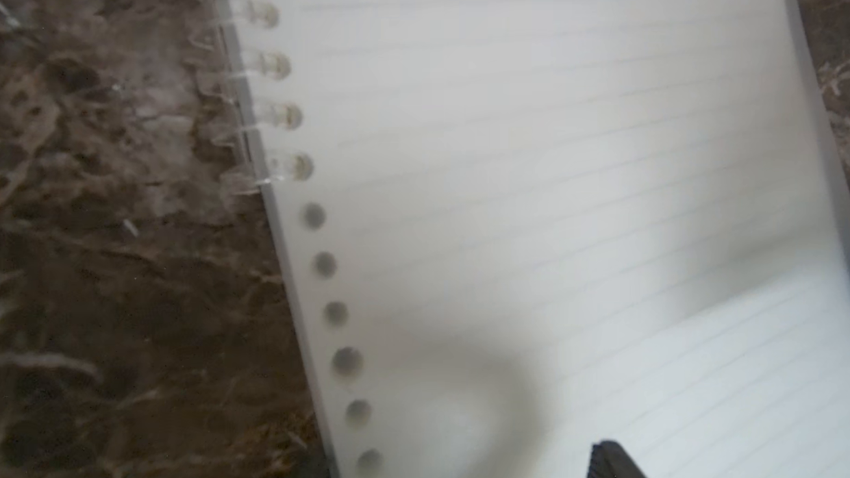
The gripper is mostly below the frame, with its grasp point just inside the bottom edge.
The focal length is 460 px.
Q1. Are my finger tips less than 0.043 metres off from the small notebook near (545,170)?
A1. nope

